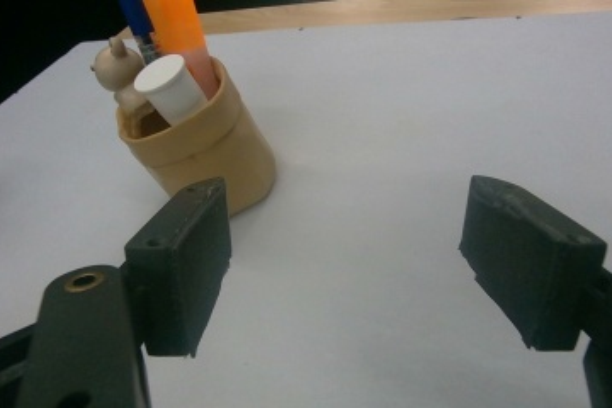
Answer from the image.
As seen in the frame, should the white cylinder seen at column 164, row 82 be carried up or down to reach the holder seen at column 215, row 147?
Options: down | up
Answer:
down
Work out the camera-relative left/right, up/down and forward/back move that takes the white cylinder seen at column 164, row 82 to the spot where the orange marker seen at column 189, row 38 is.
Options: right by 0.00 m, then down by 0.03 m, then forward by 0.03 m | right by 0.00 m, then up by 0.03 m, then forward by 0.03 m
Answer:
right by 0.00 m, then up by 0.03 m, then forward by 0.03 m
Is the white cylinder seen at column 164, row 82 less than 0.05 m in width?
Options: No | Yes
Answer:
Yes
